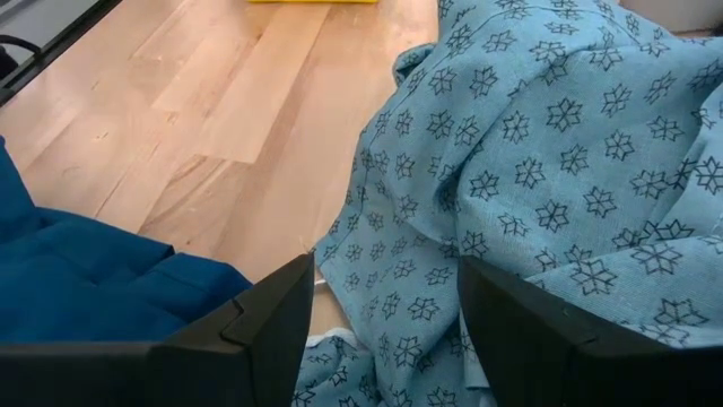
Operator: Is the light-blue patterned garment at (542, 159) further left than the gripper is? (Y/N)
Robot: N
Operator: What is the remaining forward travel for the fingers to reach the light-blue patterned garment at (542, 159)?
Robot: 0.9 cm
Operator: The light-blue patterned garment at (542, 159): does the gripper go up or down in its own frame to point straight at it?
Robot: up
